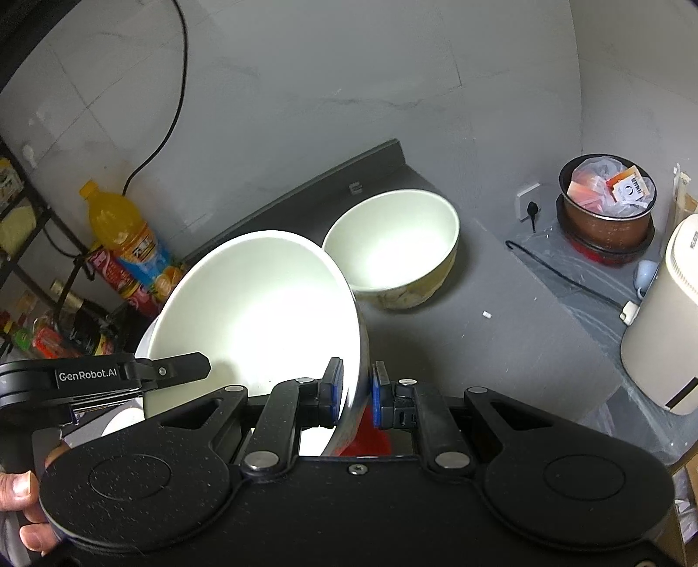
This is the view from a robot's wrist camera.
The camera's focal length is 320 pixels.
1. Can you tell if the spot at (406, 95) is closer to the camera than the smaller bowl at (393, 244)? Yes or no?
no
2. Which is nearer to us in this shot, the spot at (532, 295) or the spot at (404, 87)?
spot at (532, 295)
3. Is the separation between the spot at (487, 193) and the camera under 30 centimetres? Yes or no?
no
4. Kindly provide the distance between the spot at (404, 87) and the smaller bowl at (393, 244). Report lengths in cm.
28.9
